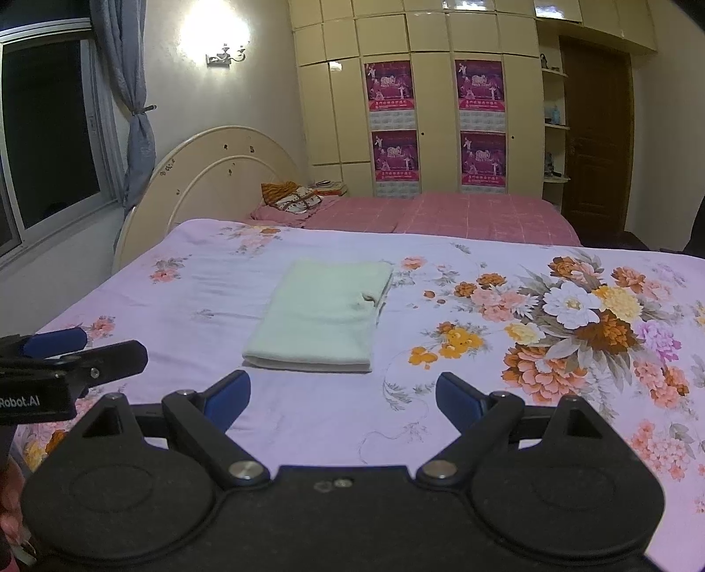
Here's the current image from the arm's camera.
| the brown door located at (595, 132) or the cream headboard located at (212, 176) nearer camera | The cream headboard |
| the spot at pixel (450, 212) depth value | 1.73 m |
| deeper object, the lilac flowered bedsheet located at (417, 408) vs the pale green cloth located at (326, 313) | The pale green cloth |
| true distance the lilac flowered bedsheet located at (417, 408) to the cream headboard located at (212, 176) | 1.70 m |
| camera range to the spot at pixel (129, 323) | 0.58 m |
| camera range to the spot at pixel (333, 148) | 2.63 m |
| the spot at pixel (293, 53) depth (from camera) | 2.16 m |
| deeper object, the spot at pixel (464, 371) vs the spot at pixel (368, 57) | The spot at pixel (368, 57) |
